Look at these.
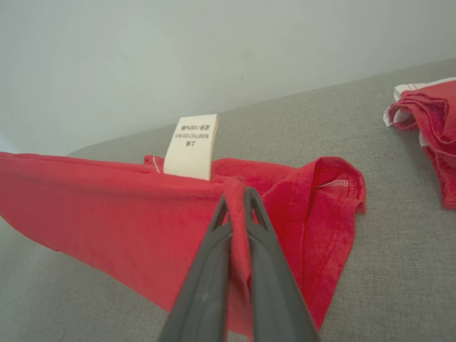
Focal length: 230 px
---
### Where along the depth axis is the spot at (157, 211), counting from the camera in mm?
~136 millimeters

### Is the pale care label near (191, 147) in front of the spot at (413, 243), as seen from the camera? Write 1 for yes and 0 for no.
1

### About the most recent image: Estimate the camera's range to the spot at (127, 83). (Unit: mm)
~657 millimeters

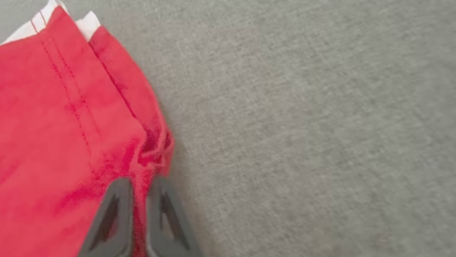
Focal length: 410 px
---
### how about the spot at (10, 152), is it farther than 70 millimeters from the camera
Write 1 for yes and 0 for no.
1

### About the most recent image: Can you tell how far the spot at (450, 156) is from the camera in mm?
~117 millimeters

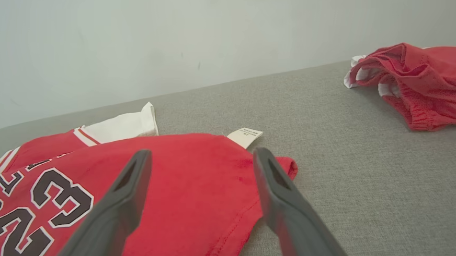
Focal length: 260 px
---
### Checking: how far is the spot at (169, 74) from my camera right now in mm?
~646 millimeters

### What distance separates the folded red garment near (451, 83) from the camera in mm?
~230 millimeters

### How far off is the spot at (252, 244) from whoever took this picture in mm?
~187 millimeters

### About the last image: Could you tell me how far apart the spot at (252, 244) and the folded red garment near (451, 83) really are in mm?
~221 millimeters

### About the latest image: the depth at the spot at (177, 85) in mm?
~657 millimeters

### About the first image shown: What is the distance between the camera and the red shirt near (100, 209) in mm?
~164 millimeters

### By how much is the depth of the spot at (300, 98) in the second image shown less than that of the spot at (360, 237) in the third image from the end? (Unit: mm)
36 millimeters

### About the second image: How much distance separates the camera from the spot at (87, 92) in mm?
~161 millimeters

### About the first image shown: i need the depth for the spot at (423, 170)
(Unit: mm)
~192 millimeters

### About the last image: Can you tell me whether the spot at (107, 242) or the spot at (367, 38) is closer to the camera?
the spot at (107, 242)

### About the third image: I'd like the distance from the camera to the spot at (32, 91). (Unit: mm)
~695 millimeters

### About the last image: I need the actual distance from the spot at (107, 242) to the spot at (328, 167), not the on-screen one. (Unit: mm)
~209 millimeters

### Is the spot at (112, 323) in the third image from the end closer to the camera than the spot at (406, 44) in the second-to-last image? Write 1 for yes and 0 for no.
0

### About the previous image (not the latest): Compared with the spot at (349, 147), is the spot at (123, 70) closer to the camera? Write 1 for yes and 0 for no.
0

